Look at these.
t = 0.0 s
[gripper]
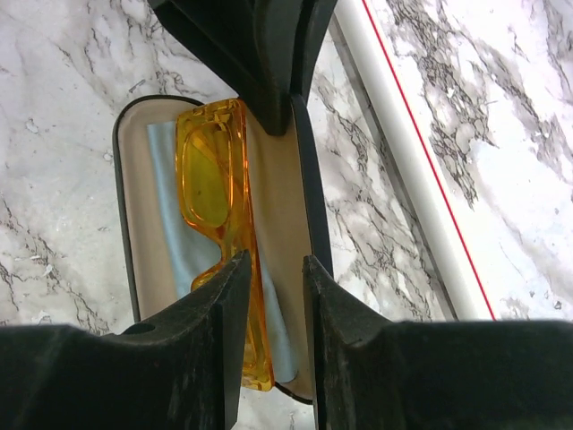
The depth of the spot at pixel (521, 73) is 29 cm.
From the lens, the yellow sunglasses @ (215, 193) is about 18 cm away.
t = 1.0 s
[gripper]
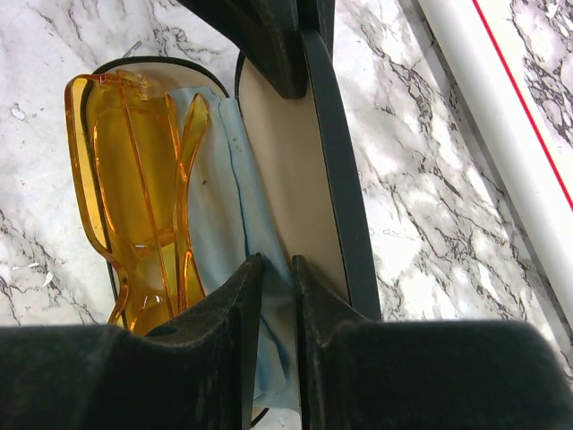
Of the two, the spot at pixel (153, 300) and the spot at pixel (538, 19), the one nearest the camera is the spot at pixel (153, 300).
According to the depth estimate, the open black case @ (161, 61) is 14 cm from the camera.
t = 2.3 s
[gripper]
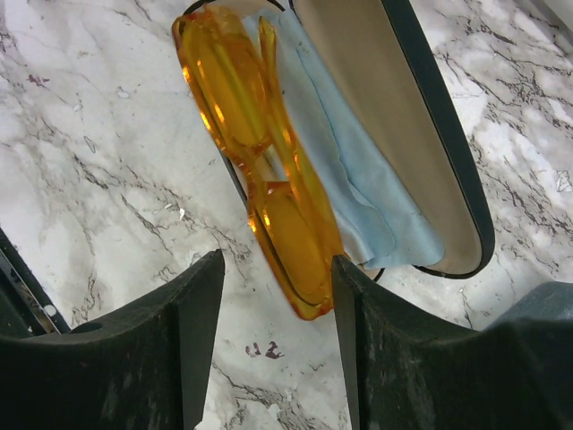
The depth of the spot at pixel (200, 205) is 21 cm.
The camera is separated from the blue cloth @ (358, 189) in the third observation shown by 18 cm.
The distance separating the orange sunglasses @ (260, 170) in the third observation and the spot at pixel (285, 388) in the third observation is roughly 12 cm.
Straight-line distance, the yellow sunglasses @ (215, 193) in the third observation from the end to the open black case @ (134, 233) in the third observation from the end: 4 cm.
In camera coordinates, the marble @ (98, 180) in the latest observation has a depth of 21 cm.
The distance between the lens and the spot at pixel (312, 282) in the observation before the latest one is 11 cm.
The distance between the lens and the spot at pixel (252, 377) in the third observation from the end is 18 cm.
